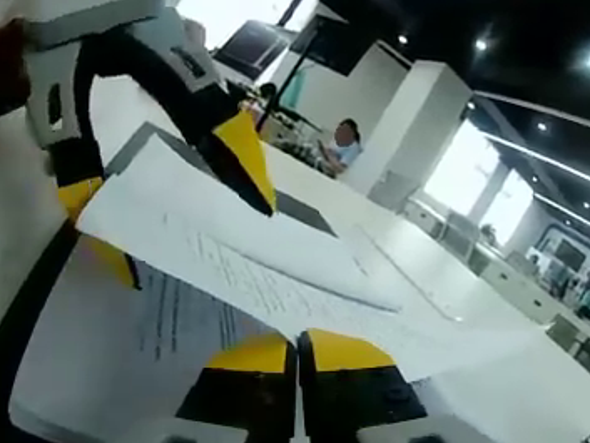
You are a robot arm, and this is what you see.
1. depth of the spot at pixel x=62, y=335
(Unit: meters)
0.12
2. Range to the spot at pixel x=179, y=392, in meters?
0.13
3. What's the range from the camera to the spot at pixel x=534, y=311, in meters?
2.11
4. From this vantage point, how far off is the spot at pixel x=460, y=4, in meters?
2.92
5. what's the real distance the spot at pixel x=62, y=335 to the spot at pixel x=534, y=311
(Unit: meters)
2.79
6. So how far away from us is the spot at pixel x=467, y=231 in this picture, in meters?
3.03
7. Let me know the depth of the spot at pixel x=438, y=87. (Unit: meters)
4.28
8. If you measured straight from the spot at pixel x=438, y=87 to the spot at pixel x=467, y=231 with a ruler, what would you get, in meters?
2.31
